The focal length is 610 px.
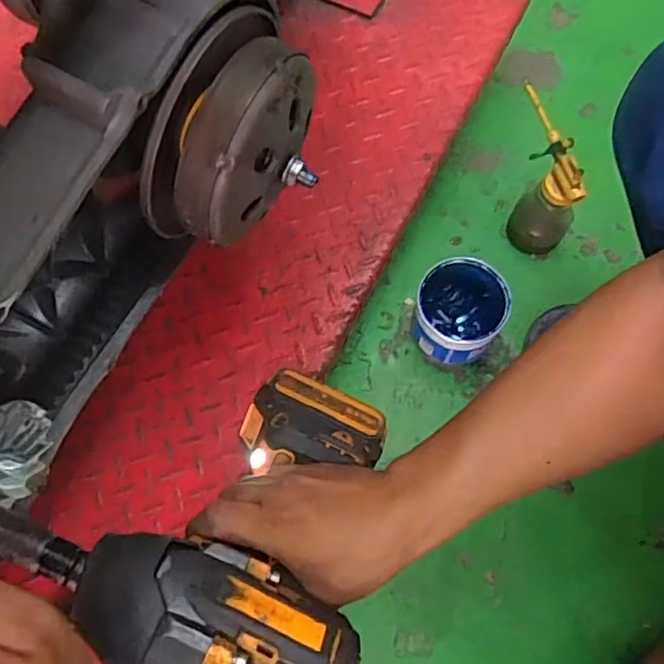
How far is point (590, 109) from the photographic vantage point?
0.840 metres

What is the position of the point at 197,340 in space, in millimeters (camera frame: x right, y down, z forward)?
(-134, 8, 609)

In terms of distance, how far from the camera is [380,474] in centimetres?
41.5

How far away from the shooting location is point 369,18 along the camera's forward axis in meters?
0.725

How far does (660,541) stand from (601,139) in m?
0.506

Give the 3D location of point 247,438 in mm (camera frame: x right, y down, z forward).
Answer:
(-71, 90, 520)

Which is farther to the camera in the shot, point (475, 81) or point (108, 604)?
point (475, 81)

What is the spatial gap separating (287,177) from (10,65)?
505mm

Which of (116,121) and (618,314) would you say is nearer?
(116,121)

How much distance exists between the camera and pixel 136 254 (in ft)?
1.542

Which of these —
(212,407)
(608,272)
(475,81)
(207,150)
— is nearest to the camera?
(207,150)

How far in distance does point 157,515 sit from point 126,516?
0.093 feet

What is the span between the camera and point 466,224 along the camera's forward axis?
0.800 meters

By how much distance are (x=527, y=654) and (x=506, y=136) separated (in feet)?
2.035

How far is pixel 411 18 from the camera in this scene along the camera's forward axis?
71.8cm

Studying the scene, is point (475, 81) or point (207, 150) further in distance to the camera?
point (475, 81)

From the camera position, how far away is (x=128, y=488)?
563 mm

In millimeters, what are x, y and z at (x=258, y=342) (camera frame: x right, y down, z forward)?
(-73, 11, 604)

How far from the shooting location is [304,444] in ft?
1.536

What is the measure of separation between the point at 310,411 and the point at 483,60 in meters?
0.461

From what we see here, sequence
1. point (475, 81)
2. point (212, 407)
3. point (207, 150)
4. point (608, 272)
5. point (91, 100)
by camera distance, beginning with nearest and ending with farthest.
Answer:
point (91, 100) → point (207, 150) → point (212, 407) → point (475, 81) → point (608, 272)

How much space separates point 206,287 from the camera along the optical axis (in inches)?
24.47
